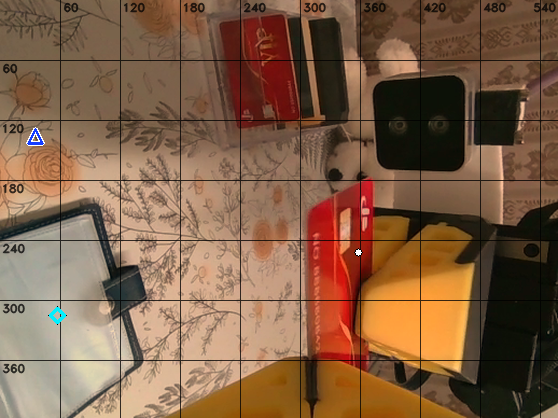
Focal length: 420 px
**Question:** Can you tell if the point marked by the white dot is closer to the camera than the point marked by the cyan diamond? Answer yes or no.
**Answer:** yes

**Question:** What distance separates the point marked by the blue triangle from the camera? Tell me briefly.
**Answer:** Estimated at 21.7 cm.

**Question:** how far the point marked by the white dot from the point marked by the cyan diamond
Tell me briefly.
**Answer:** It's about 16.6 cm.

